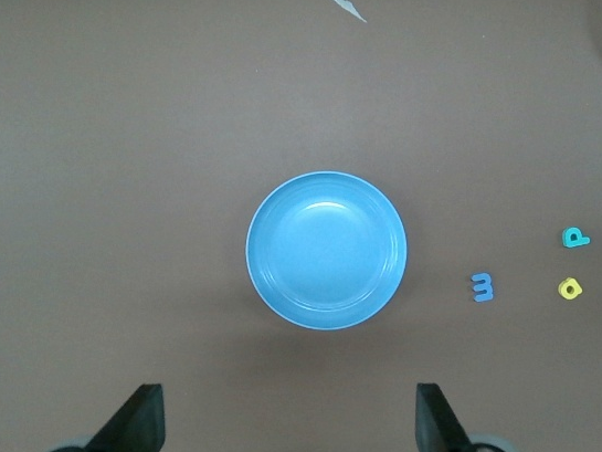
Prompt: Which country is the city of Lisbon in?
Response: Portugal

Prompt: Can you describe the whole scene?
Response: A shiny blue plate lies near the middle of a plain grey-brown surface, with small teal, blue and yellow letter shapes to the right. The dark tips of a gripper show at the bottom, and a pale pointed scrap is at the top edge. The rest of the surface is mostly bare.

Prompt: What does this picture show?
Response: A round blue plate sits on a plain grey-brown surface, with a few small colourful letter shapes off to its right.

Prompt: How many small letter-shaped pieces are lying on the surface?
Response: Three

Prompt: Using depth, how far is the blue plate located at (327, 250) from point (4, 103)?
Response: 44.8 centimetres

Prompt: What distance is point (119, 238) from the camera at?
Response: 56.2 centimetres

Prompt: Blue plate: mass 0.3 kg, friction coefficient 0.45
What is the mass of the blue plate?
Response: 0.3 kg

